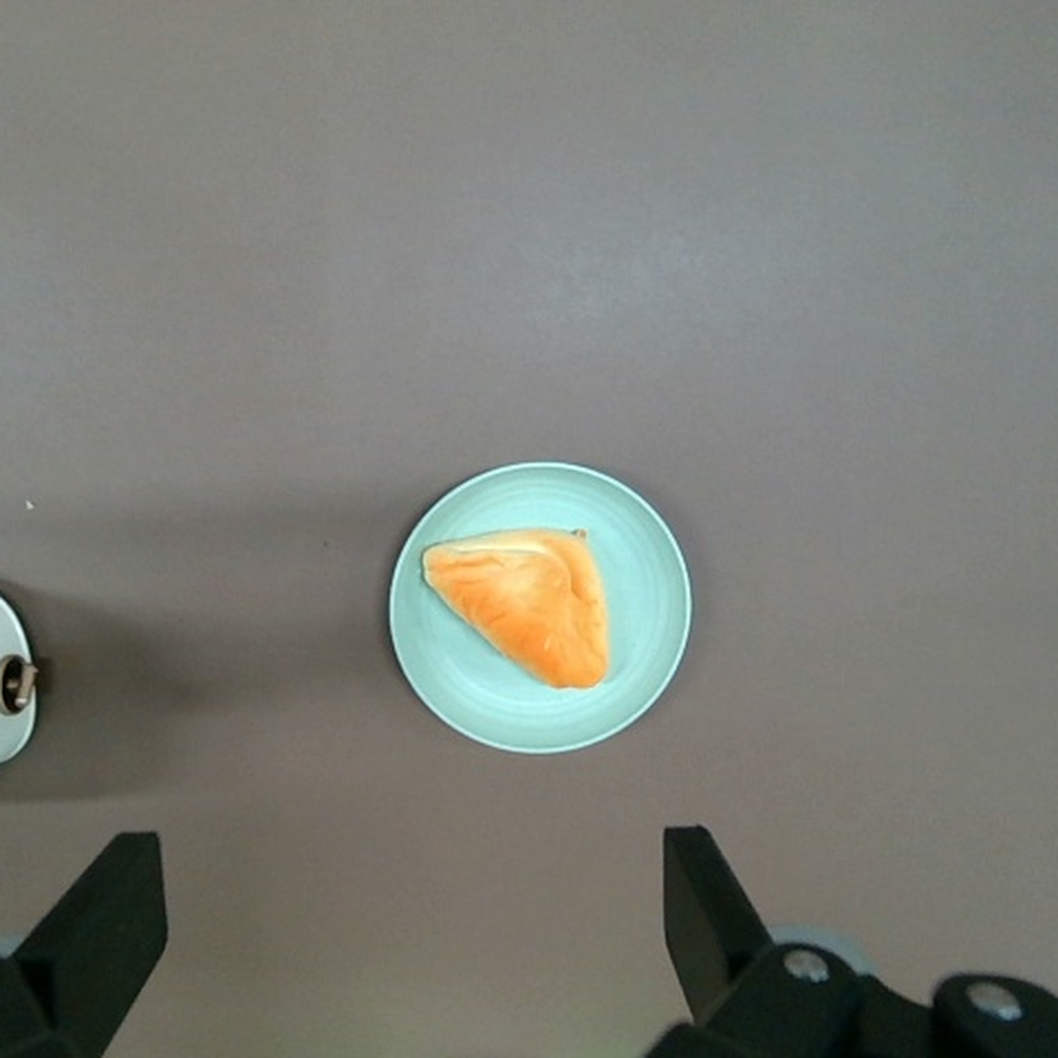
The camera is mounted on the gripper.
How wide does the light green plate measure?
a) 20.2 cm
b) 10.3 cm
a) 20.2 cm

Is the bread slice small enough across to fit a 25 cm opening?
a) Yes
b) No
a) Yes

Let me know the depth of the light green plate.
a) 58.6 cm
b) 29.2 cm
a) 58.6 cm

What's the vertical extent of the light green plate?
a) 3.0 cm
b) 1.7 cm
b) 1.7 cm

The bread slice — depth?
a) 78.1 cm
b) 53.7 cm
b) 53.7 cm

